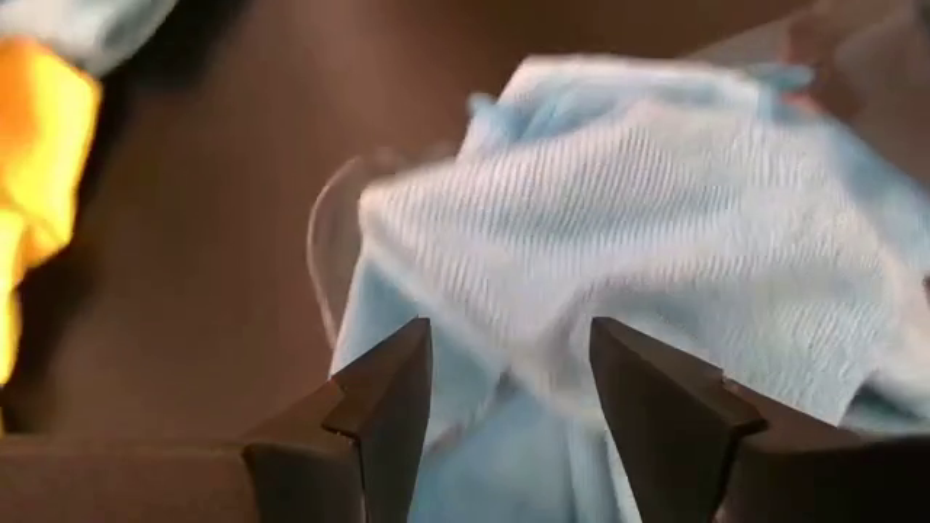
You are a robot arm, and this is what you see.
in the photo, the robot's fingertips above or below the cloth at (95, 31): below
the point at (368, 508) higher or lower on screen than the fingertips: lower
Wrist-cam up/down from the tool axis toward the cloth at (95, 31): up
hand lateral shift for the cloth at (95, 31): left by 0.198 metres
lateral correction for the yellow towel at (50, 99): left
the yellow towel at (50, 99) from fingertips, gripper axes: left by 0.240 metres, up by 0.054 metres, forward by 0.174 metres
